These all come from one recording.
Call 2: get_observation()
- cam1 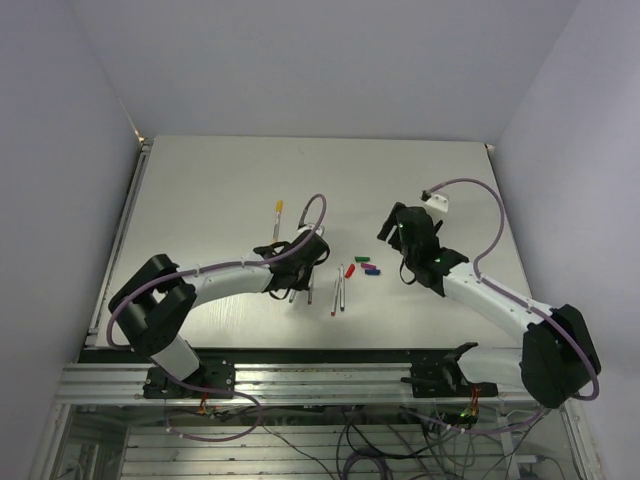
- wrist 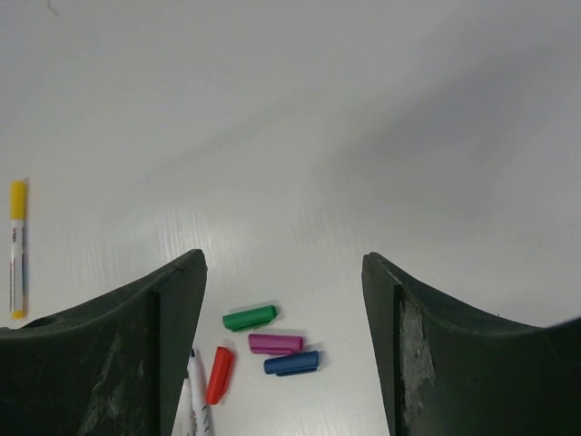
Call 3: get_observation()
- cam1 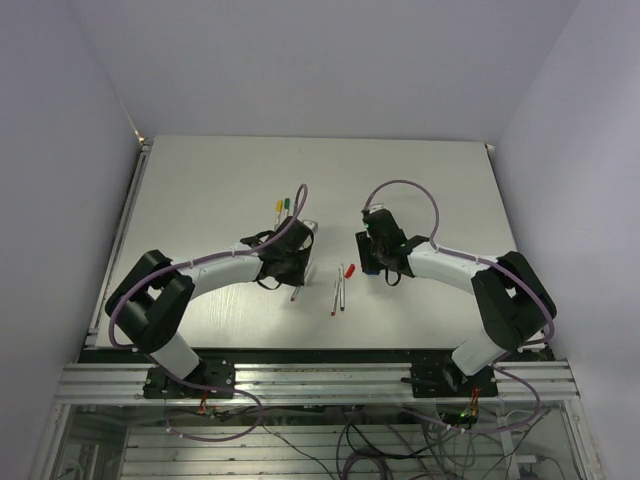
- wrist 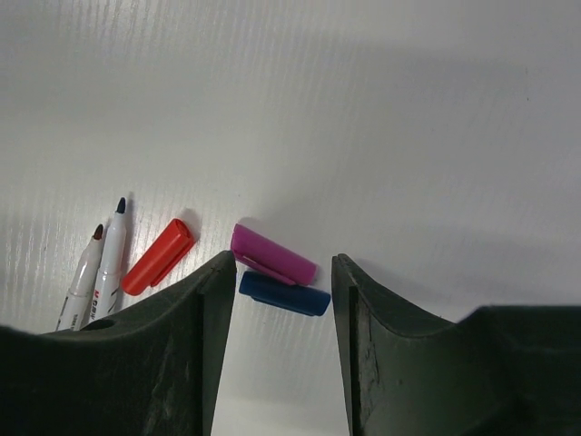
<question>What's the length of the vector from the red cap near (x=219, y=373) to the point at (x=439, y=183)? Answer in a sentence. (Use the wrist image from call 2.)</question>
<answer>The distance from the red cap near (x=219, y=373) to the point at (x=439, y=183) is 0.217 m.</answer>
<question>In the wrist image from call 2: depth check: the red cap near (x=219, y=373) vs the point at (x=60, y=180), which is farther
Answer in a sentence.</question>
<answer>Measured from the camera, the farther of the red cap near (x=219, y=373) and the point at (x=60, y=180) is the point at (x=60, y=180).</answer>
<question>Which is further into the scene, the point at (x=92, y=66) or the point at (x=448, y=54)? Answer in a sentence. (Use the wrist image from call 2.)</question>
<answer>Of the point at (x=92, y=66) and the point at (x=448, y=54), the one sitting further away is the point at (x=92, y=66).</answer>
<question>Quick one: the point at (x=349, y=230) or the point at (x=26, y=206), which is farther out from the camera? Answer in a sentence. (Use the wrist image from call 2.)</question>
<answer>Ranking the point at (x=26, y=206) and the point at (x=349, y=230) by depth, the farther comes out as the point at (x=26, y=206).</answer>
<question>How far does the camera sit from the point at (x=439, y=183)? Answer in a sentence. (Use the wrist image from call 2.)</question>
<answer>As far as I can tell, the point at (x=439, y=183) is 0.257 m from the camera.</answer>
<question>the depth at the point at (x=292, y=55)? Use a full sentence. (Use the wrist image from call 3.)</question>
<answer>The distance from the camera to the point at (x=292, y=55) comes out to 0.147 m.</answer>
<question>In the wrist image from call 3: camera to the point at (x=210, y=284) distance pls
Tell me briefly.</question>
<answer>The point at (x=210, y=284) is at a depth of 0.108 m.</answer>
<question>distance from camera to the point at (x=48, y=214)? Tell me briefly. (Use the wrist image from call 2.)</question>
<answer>The point at (x=48, y=214) sits 0.359 m from the camera.</answer>
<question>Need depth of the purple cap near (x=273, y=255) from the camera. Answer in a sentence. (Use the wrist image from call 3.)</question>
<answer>Measured from the camera, the purple cap near (x=273, y=255) is 0.161 m away.</answer>
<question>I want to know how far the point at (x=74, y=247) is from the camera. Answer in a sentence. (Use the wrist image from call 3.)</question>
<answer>The range from the camera to the point at (x=74, y=247) is 0.167 m.</answer>
